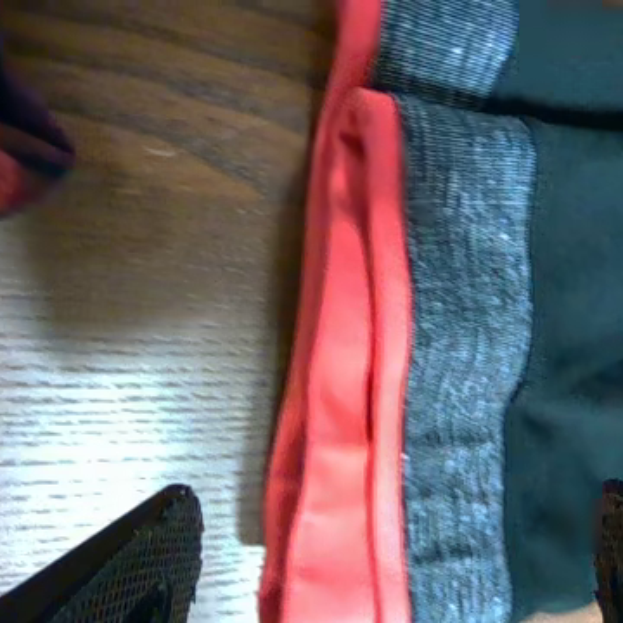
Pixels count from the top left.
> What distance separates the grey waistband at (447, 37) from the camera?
Depth: 15.4 cm.
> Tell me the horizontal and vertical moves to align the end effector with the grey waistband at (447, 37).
The move is 1.8 cm to the right and 7.2 cm up.
